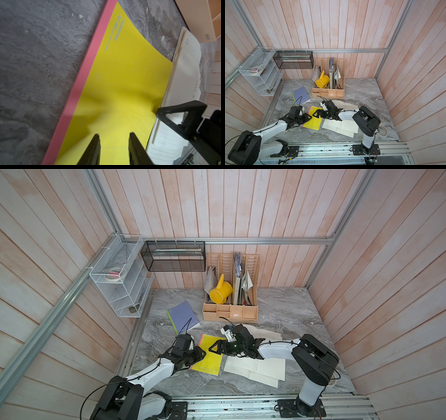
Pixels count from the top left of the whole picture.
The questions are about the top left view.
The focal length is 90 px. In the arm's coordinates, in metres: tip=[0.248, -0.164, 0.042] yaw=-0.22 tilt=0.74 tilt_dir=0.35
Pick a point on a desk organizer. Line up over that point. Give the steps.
Desk organizer: at (196, 24)
Where the gripper would land: (102, 126)
Offset right in the picture ≈ 0.241 m
Offset up in the picture ≈ 0.171 m
Picture right, in the arm's axes = (cos(yaw), sin(yaw)) = (cos(-0.22), sin(-0.22)) = (0.976, -0.218)
Picture up, in the arm's axes = (-sin(yaw), cos(yaw)) = (0.218, 0.976)
Move = offset right × picture right + offset up × picture up = 0.241 × (0.976, -0.218) + 0.171 × (0.218, 0.976) = (0.272, 0.114) m
Target = tip + move = (0.248, -0.164) + (0.272, 0.114) = (0.520, -0.050) m
Length of the move = √(0.272² + 0.114²) = 0.295 m
Already lined up (within 0.02 m)? 0.295 ≥ 0.02, so no
